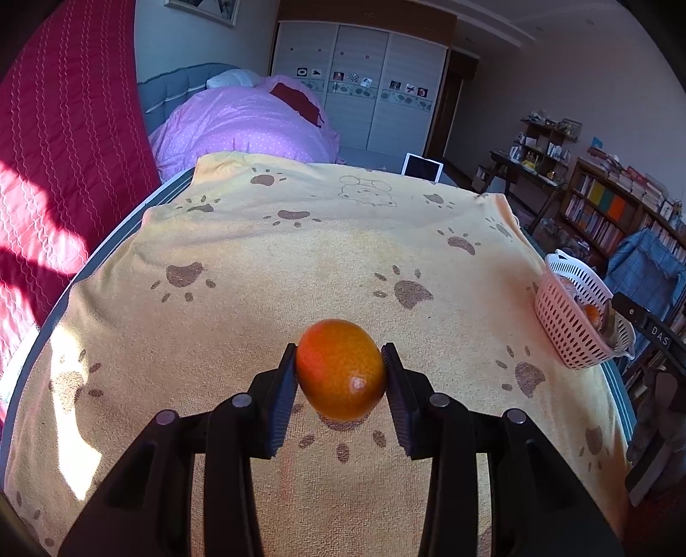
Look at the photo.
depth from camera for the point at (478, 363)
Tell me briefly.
Roughly 21.6 cm from the viewpoint.
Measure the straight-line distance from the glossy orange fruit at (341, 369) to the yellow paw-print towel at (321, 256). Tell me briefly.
Approximately 20.2 cm.
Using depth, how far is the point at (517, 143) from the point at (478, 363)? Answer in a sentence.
My estimate is 339.6 cm.
